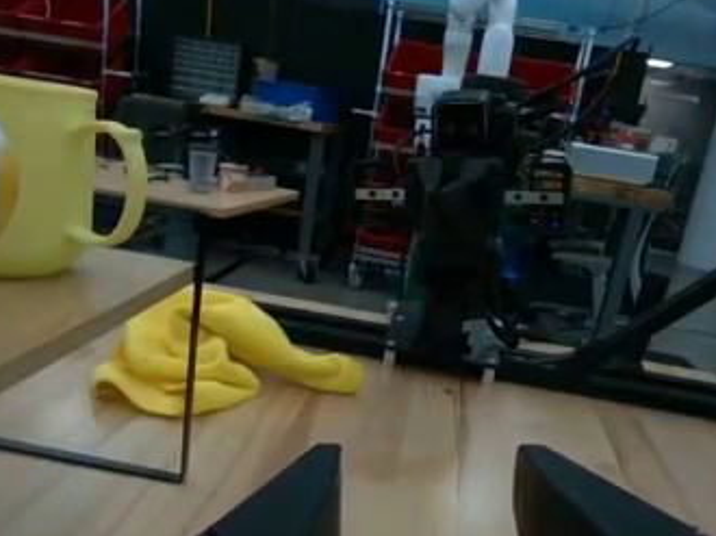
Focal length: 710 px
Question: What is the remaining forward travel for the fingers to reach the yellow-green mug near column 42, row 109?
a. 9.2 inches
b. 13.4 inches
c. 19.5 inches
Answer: a

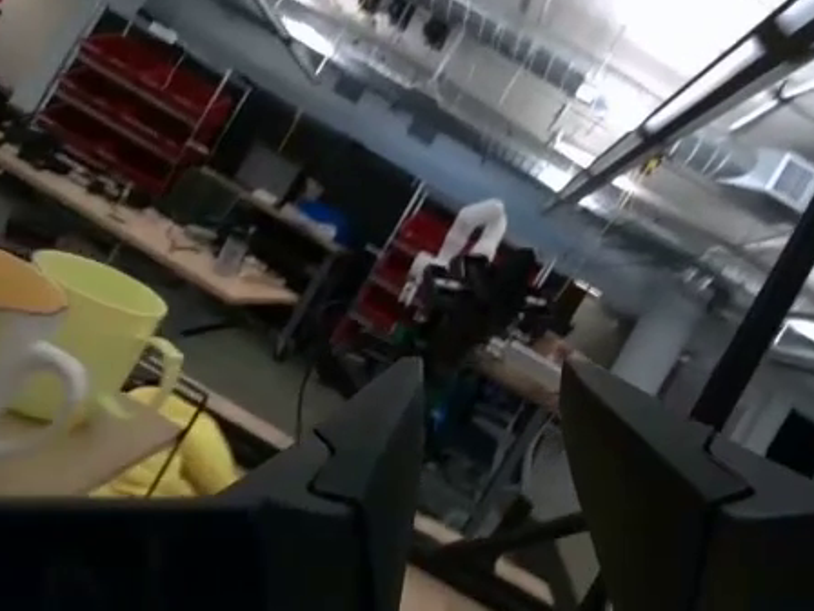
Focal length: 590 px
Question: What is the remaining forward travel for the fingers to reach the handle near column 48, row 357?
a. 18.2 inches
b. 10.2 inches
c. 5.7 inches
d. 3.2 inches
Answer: c

